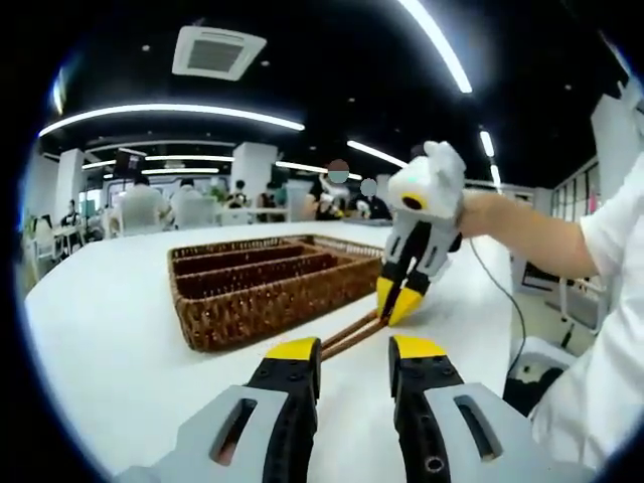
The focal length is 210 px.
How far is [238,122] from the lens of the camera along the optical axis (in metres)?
3.048

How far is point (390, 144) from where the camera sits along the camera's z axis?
4023mm

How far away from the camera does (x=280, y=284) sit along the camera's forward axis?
197 mm

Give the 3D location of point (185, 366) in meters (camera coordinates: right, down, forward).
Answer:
(-0.134, 0.099, 0.120)

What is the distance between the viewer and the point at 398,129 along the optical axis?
344.7cm

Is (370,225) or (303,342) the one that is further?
(370,225)

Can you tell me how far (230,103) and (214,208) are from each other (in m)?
1.937

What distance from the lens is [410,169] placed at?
20.2 cm

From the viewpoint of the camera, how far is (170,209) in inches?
60.69

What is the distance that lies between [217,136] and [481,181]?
18.500 ft

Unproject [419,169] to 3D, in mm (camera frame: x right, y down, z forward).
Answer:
(75, -80, 196)

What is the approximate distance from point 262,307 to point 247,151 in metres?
4.255

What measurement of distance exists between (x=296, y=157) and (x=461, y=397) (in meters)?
4.720

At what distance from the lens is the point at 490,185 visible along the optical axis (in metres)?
3.803

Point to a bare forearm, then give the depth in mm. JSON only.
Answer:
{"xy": [523, 229], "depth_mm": 220}

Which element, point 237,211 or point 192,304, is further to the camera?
point 237,211

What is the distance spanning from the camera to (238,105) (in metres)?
2.464

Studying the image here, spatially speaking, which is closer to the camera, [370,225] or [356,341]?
[356,341]
